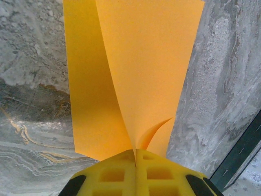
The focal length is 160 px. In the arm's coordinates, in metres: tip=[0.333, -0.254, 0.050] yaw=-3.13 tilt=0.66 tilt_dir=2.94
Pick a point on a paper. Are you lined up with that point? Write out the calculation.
Paper: pixel (134, 61)
Where the gripper would land if lowered vertically: (110, 131)
Error right in the image ~ 0.023 m
Error up in the image ~ 0.046 m
Image right, in the arm's axes = (cos(yaw), sin(yaw)) = (cos(-3.13), sin(-3.13)) = (-1.000, -0.012)
Image up, in the arm's axes = (-sin(yaw), cos(yaw)) = (0.012, -1.000)
Move = error right * image right + error up * image up = 0.023 * (-1.000, -0.012) + 0.046 * (0.012, -1.000) = (-0.022, -0.046) m
Target = tip + move = (0.333, -0.254) + (-0.022, -0.046) = (0.311, -0.300) m
Length of the move = sqrt((-0.022)**2 + (-0.046)**2) = 0.051 m
Lined up (within 0.02 m)? 0.051 >= 0.02, so no
